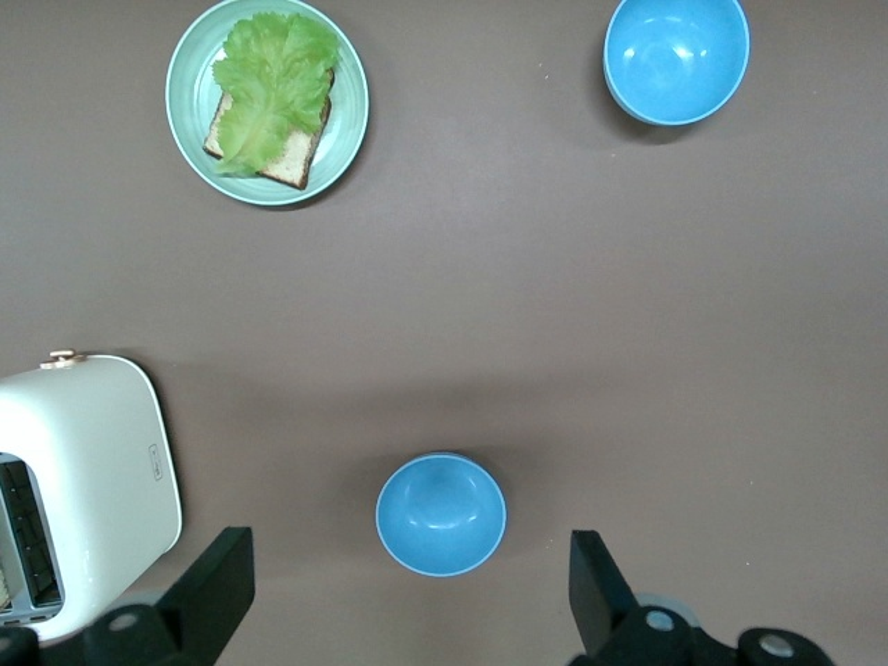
In this image, how far are the gripper's fingertips from the white toaster at (90, 509) in mm? Roughly is fine. Tell me briefly.
Close to 421 millimeters.

